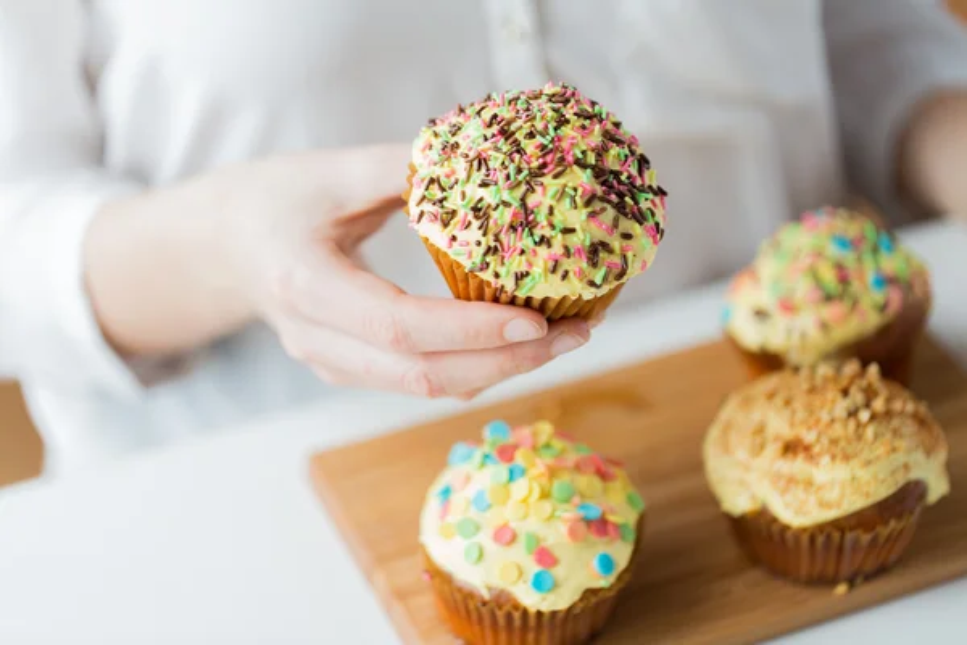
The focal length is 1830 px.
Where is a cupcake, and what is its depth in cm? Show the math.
Position in the image: (534, 202)
Edges: (411, 163), (659, 241)
Size in pixels = sqrt((659 - 411)^2 + (241 - 163)^2) = 260 px
Physical size ≈ 7.0 cm
Depth = focal length * physical size / size in pixels = 1830 * 7.0 / 260 = 49.3 cm
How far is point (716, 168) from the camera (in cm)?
67.6
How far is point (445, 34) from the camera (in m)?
0.611
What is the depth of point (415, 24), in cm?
60.3
